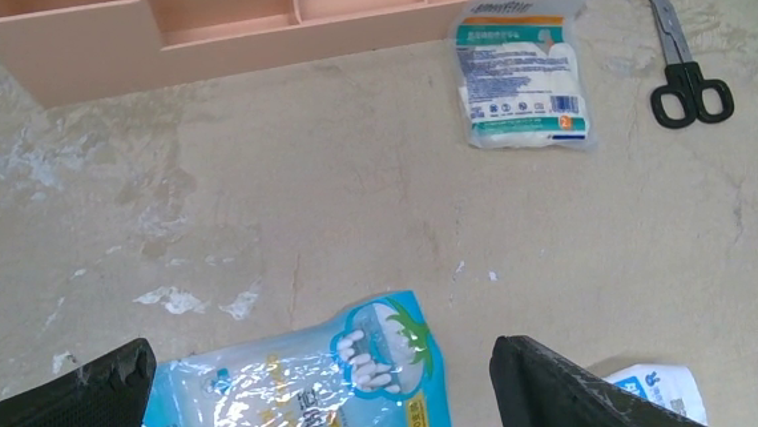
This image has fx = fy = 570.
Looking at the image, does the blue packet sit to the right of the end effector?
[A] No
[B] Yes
[A]
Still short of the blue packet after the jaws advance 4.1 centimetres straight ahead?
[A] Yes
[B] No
[A]
